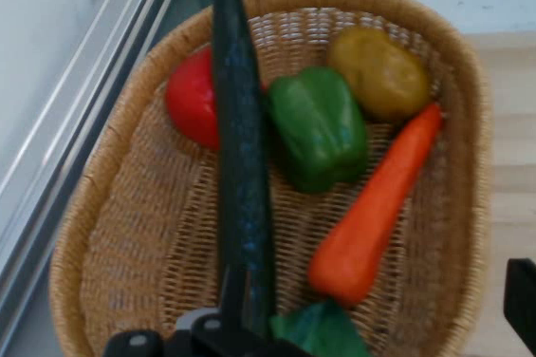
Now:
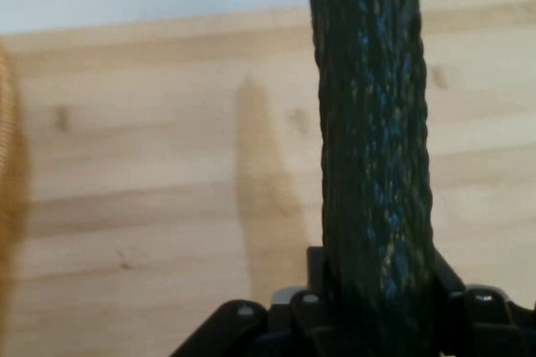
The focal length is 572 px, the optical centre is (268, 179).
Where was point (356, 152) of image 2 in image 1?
out of view
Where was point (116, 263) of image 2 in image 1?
[533, 220]
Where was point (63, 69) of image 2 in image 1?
hidden
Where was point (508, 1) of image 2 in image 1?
out of view
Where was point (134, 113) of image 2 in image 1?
[531, 104]
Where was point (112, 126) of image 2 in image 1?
[512, 114]
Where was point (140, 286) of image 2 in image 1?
out of view
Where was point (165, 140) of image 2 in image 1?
out of view
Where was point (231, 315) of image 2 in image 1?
on the gripper
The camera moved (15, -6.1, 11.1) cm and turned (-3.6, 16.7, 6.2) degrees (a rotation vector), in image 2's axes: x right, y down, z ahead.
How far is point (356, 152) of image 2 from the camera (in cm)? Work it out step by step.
In image 1: out of view, so can't triangulate
Estimated depth ≈ 14.7 cm
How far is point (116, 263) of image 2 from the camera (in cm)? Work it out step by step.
In image 1: (533, 220)
Lens distortion: small
Corrected for the turn = (533, 220) rotated by (3.6, -16.7, -6.2) degrees = (351, 164)
Disparity in x = 351 − 116 = 235 px
Pixels from centre = 351 − 268 = 83 px
Depth = (focal length × move right − pixels from centre × move ahead) / disparity = (572 × 15 − 83 × 11.1) / 235 = (8580 − 921.3) / 235 = 7658.7 / 235 = 32.6 cm
